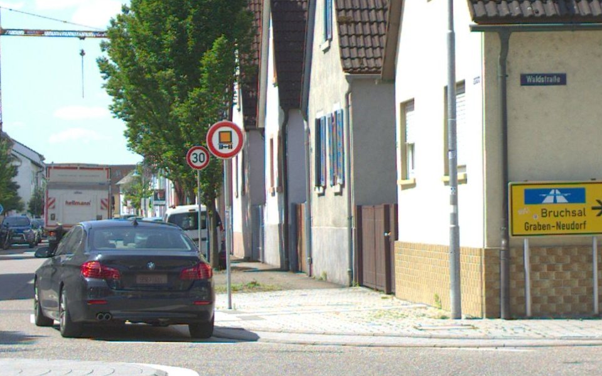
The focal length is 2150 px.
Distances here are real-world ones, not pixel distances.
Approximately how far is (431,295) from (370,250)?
7.81 m

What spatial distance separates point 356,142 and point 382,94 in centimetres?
295

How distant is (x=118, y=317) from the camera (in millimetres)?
25335

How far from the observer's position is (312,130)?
5437 centimetres

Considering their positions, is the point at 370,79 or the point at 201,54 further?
the point at 201,54

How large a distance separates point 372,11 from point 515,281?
51.0 feet

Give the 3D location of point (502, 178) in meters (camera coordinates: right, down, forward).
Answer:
(2.60, -0.12, 27.87)

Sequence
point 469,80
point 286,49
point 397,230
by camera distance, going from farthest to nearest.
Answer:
point 286,49
point 397,230
point 469,80

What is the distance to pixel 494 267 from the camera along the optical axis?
1103 inches

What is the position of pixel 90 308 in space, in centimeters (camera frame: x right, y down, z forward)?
(-256, 145, 2601)

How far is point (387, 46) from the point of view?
41861 millimetres

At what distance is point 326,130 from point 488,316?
21391 millimetres

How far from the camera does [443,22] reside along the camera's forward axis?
32670 mm

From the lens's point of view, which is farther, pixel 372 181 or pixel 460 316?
pixel 372 181

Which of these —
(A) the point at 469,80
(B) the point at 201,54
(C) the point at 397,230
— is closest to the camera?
(A) the point at 469,80

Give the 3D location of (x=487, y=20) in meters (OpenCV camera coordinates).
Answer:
(2.50, -2.23, 28.98)

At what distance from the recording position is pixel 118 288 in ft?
82.8

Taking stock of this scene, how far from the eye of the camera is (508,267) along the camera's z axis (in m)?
27.6

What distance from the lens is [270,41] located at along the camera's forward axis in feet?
176

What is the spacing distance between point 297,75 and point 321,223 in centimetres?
439

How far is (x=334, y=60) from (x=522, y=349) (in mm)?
25458

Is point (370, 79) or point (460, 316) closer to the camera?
point (460, 316)

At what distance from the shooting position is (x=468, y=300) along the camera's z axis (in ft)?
90.9
